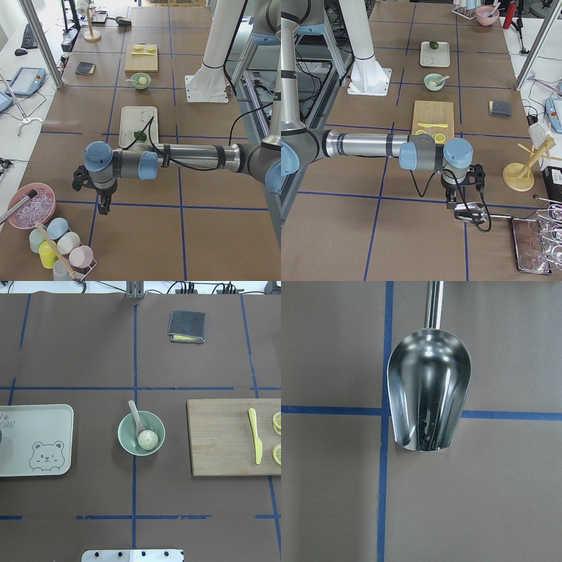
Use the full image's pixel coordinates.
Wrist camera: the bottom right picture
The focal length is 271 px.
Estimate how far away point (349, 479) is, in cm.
35.4
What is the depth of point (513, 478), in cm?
34.8
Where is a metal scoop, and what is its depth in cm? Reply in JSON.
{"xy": [429, 391], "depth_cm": 32.4}
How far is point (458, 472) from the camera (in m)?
0.350
